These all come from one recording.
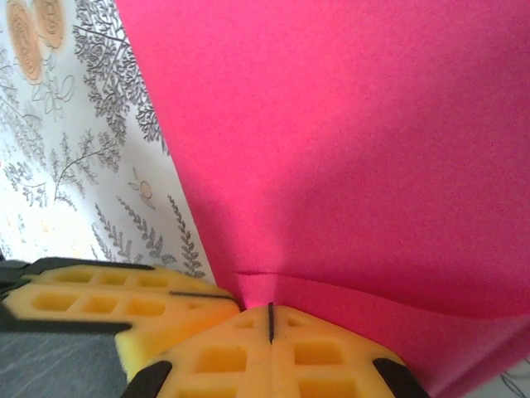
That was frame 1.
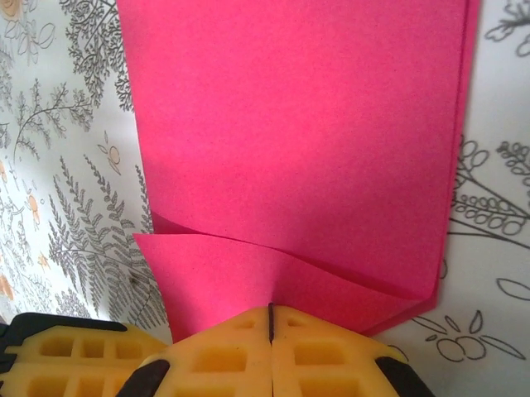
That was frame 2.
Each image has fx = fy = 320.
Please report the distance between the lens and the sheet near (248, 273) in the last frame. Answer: 9.4 centimetres.
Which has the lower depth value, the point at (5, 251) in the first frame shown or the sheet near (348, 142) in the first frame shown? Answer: The sheet near (348, 142) in the first frame shown.
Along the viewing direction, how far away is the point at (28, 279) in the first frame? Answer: 9.6 centimetres.
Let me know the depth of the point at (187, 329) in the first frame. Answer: 8.6 centimetres.
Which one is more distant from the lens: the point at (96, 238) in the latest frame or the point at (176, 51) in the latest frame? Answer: The point at (96, 238) in the latest frame.
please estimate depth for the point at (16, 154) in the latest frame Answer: 21.0 centimetres.
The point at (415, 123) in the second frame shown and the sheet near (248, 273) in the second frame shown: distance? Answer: 6.0 centimetres.
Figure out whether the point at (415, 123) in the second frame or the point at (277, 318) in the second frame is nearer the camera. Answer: The point at (415, 123) in the second frame.
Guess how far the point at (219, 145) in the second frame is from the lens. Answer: 8.9 centimetres.
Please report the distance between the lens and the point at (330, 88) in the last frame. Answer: 6.6 centimetres.
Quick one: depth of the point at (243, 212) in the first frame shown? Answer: 9.1 centimetres.
